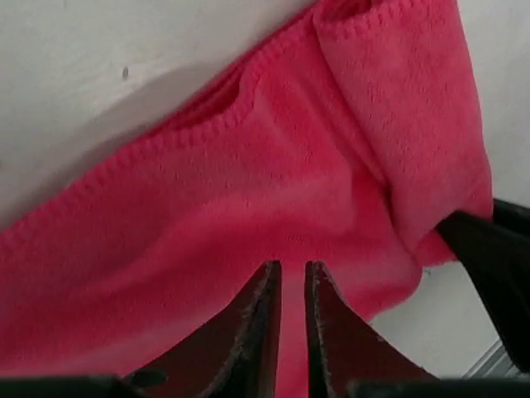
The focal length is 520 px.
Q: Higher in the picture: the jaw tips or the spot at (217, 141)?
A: The spot at (217, 141).
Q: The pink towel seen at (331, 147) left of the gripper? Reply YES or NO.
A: NO.
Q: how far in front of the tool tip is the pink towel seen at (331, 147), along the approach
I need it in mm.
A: 66
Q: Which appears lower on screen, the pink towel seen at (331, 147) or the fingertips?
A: The fingertips.
